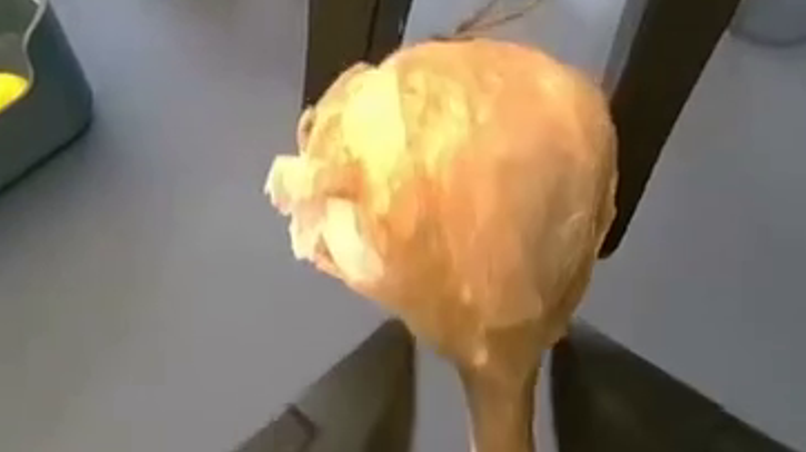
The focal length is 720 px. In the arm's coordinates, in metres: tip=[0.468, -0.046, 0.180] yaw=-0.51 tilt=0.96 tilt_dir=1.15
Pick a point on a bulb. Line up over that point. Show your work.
Bulb: pixel (453, 197)
Where the gripper would land: (489, 351)
Offset right in the image ≈ -0.001 m
Offset up in the image ≈ 0.000 m
Image right, in the arm's axes = (cos(yaw), sin(yaw)) = (cos(-0.51), sin(-0.51)) = (0.873, -0.488)
Image up, in the arm's axes = (-sin(yaw), cos(yaw)) = (0.488, 0.873)
Move = offset right · image right + offset up · image up = -0.001 · (0.873, -0.488) + 0.000 · (0.488, 0.873) = (-0.001, 0.000) m
Target = tip + move = (0.468, -0.046) + (-0.001, 0.000) = (0.467, -0.046) m
Distance to move = √((-0.001)² + 0.000²) = 0.001 m
Lined up before moving (within 0.02 m)? 0.001 < 0.02, so yes
